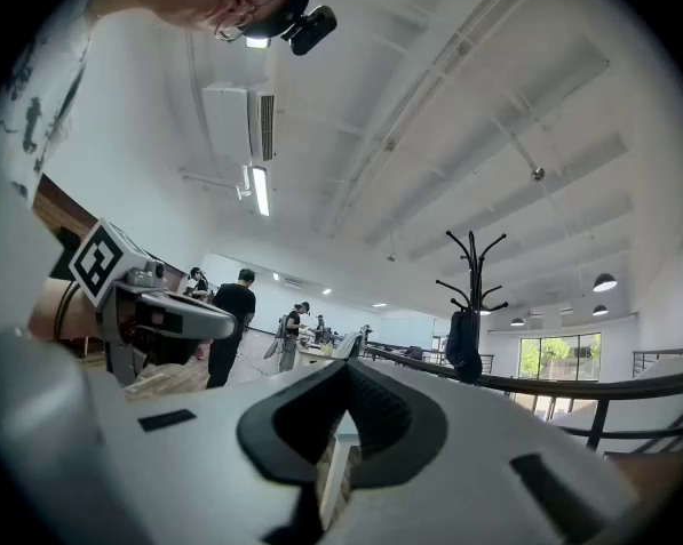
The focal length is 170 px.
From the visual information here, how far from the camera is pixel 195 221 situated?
2980 millimetres

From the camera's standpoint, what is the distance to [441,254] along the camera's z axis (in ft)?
14.337

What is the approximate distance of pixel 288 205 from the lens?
3655mm

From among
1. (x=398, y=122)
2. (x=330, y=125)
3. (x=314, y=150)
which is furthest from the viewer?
(x=314, y=150)

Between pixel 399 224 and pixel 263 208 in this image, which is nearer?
pixel 263 208

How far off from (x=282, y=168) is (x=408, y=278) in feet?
14.399

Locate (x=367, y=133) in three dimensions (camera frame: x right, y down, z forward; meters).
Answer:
(0.333, -1.819, 1.884)

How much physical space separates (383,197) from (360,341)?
101.22 inches

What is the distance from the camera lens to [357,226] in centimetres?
408.9

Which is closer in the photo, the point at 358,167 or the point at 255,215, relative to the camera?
the point at 358,167

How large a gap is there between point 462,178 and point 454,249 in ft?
7.837

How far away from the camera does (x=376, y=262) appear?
482.9cm

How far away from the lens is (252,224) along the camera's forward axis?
398.9 cm

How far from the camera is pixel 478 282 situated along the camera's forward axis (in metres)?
0.642

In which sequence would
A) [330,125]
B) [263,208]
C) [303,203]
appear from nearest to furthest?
1. [330,125]
2. [263,208]
3. [303,203]

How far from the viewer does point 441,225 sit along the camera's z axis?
3427mm

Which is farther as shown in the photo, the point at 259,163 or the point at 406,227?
the point at 406,227

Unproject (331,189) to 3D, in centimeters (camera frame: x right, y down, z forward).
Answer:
(-19.6, -156.3, 305.1)

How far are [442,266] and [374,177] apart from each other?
3.801 meters

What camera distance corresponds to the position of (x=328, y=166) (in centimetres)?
257.2

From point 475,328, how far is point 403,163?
261.6 centimetres

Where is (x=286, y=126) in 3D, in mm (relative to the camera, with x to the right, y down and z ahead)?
(-782, -2070, 1964)

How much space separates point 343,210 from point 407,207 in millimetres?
1287
